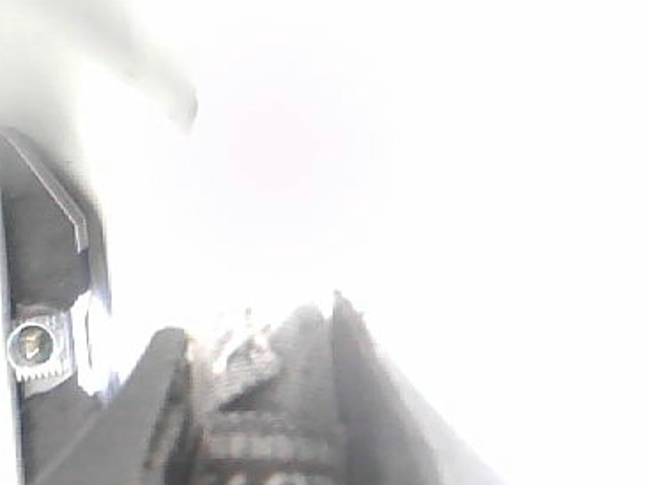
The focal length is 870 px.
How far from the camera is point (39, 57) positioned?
43.40 inches

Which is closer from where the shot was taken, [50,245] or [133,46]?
[50,245]

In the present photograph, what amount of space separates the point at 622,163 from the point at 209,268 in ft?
2.816

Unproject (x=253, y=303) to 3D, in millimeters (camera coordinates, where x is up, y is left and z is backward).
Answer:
(-8, 9, -120)

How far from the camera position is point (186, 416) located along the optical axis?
0.092 metres

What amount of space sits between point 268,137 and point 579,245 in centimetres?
75.7

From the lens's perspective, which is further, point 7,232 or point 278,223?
point 7,232

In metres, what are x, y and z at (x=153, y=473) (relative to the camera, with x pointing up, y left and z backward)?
(-0.021, 0.015, -0.080)

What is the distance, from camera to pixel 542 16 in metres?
0.932

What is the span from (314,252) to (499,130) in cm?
81.9

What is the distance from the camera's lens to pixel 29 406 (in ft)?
2.996

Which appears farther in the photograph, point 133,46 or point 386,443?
point 133,46

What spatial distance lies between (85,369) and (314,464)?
0.934 meters

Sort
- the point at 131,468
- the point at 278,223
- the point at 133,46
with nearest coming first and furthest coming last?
the point at 131,468 → the point at 278,223 → the point at 133,46

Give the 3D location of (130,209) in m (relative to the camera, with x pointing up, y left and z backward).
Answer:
(0.041, 0.244, -1.091)

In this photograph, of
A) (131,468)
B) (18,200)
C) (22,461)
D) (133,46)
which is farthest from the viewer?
(133,46)

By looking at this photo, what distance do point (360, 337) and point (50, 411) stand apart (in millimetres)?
887

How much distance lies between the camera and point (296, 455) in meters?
0.087

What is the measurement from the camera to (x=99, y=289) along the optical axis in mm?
1036

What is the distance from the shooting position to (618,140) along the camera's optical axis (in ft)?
3.033

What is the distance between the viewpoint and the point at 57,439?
926mm

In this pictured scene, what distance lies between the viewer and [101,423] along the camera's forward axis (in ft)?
0.292

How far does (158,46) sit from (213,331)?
3.456 ft
